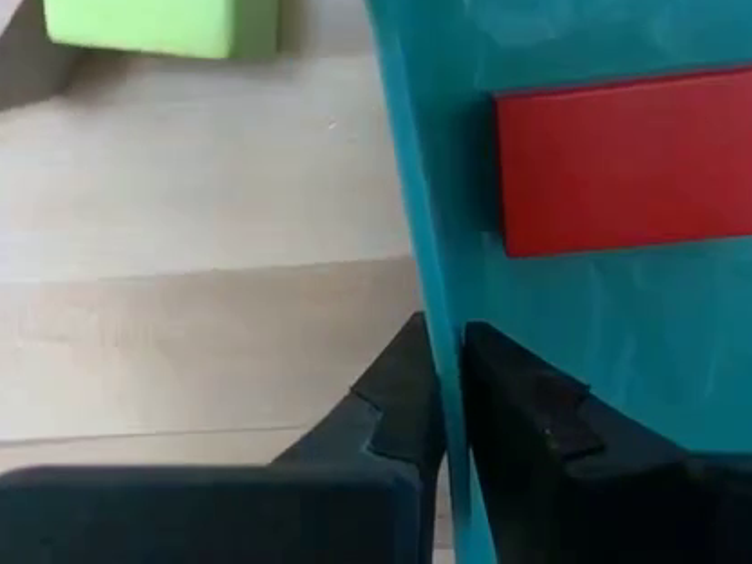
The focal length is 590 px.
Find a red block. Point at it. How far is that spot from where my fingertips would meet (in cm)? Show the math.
Where the fingertips would meet: at (451, 341), depth ≈ 10.9 cm
Red block: at (676, 156), depth ≈ 10.0 cm
Ahead = object depth - fingertip depth = 10.0 - 10.9 = -0.9 cm
Right of the fingertips ≈ 3.8 cm
Down from the fingertips ≈ -3.3 cm
Distance = √(ahead² + right² + down²) = √((-0.9)² + 3.8² + (-3.3)²) = 5.1 cm
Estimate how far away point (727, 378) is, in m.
0.13
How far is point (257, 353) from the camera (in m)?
0.14
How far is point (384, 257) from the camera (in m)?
0.13
